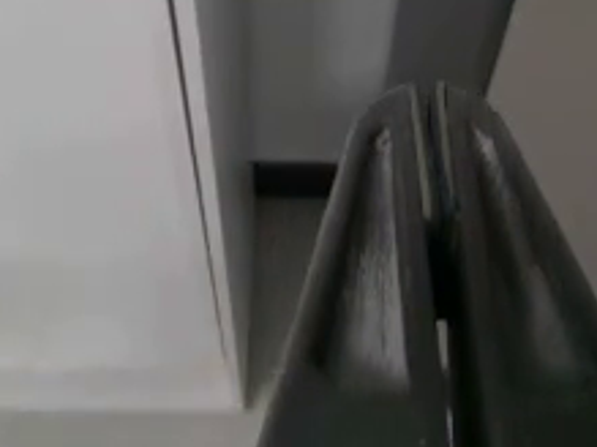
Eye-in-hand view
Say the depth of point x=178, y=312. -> 88.0 centimeters
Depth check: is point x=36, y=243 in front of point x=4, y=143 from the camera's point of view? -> no
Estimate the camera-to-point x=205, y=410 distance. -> 111.4 centimeters
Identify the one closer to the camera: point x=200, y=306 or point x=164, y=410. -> point x=200, y=306
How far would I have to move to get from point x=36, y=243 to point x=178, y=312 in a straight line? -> 17.7 centimeters
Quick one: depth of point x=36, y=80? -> 55.3 centimeters
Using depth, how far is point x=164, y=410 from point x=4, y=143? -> 56.9 centimeters
